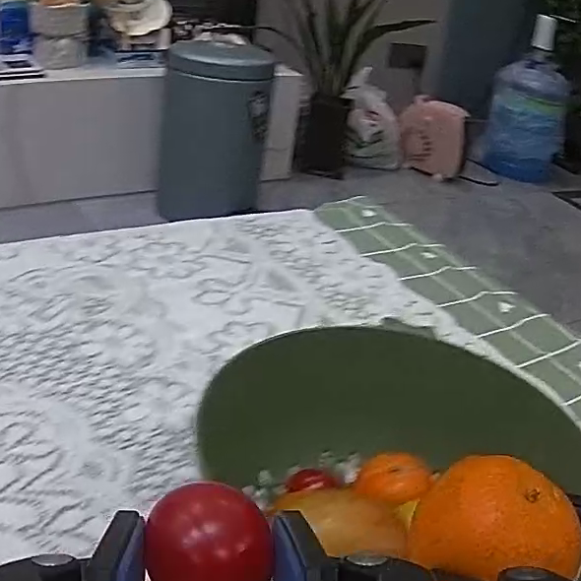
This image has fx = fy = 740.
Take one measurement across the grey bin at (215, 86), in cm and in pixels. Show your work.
True span ≈ 24.0 cm
Opposite edges: (160, 127), (265, 138)
Span in pixels = √((265 - 160)² + (138 - 127)²) = 106 px
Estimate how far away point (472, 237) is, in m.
1.862
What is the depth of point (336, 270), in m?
0.639
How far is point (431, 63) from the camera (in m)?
2.366
